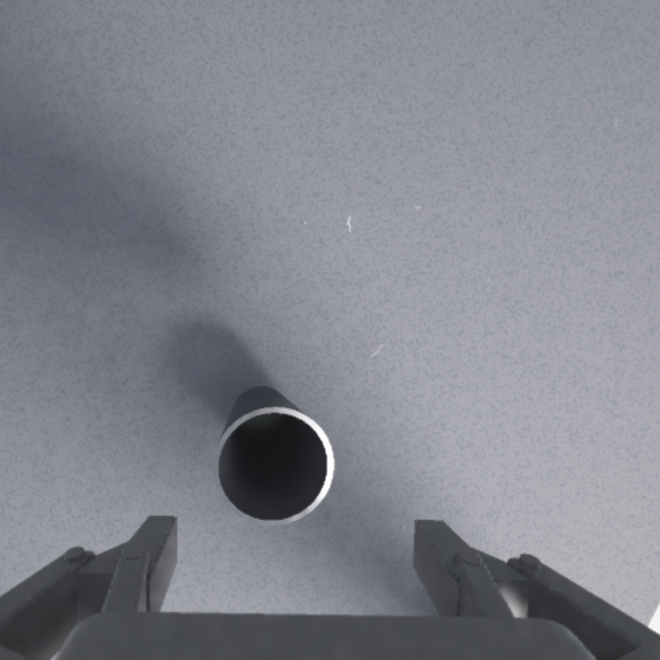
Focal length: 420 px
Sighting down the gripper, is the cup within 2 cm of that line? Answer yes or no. No.
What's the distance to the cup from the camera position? I'd say 30.6 cm.
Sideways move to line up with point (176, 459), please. Close to 8.4 cm to the left.
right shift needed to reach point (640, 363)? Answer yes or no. Yes.
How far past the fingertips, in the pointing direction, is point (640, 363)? 24.1 cm in the pointing direction.
